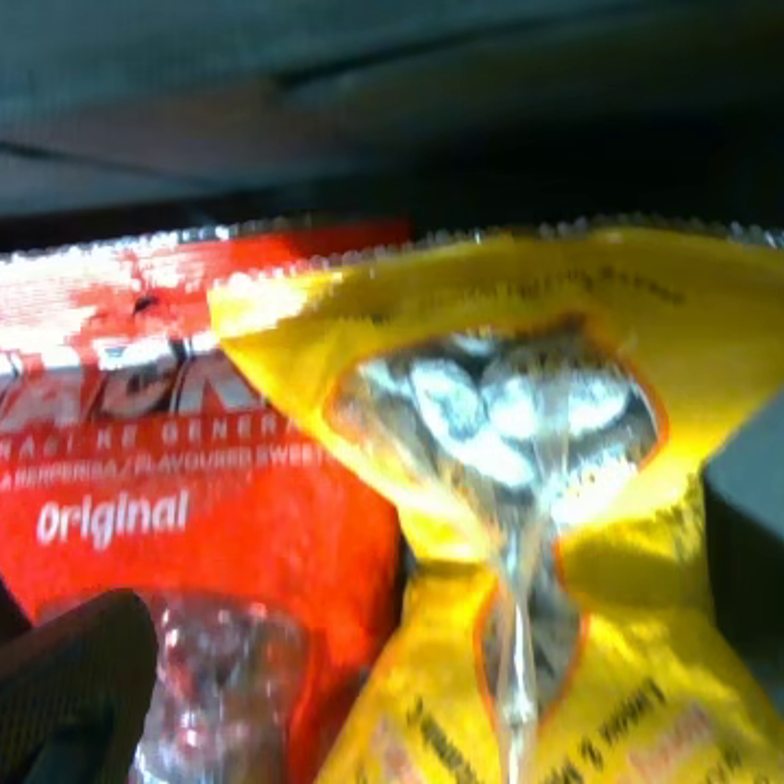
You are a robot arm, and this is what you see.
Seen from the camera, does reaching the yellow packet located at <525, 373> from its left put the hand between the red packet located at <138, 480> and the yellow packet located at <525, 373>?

yes

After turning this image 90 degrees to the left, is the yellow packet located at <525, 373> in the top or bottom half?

top

